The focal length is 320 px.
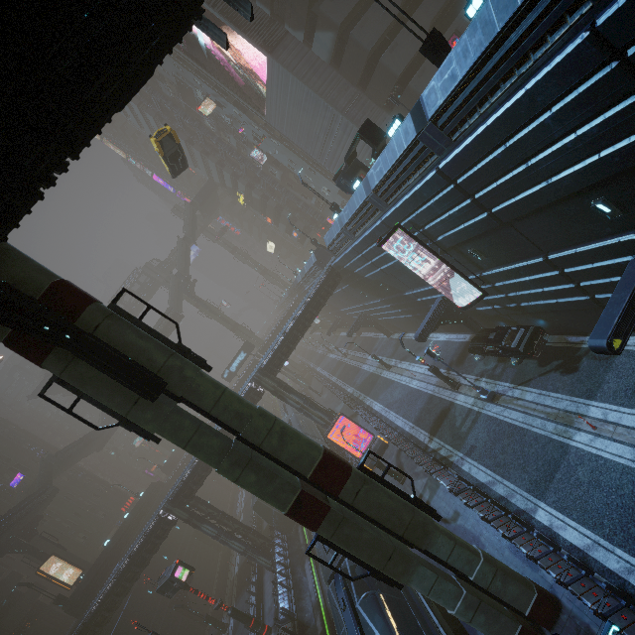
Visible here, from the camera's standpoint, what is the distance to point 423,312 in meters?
27.5

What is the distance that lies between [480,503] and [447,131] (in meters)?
16.5

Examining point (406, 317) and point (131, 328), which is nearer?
point (131, 328)

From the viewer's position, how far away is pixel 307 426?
117 ft

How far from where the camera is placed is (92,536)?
4847 cm

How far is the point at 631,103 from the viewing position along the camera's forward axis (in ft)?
24.5

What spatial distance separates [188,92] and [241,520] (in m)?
64.5

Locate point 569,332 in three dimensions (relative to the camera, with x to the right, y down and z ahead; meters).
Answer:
(13.94, 0.85, 17.59)

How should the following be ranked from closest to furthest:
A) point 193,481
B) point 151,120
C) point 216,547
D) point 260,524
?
1. point 193,481
2. point 260,524
3. point 216,547
4. point 151,120

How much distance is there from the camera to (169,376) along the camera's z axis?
29.5 ft

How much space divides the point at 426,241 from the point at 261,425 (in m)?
13.5

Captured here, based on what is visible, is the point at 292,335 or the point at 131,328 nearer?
the point at 131,328

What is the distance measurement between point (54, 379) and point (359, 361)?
127 feet

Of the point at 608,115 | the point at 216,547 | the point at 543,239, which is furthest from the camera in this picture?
the point at 216,547

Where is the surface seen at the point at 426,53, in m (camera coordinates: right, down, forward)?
(4.08, -9.92, 11.91)

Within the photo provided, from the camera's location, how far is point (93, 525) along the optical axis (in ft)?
169

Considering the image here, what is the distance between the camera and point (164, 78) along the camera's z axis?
45.4 m

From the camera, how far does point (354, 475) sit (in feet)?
32.4

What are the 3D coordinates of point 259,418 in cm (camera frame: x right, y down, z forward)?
(-172, 298, 939)

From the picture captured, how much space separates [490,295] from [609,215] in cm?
878

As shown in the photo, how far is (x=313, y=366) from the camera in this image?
228 feet

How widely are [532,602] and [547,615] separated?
74cm
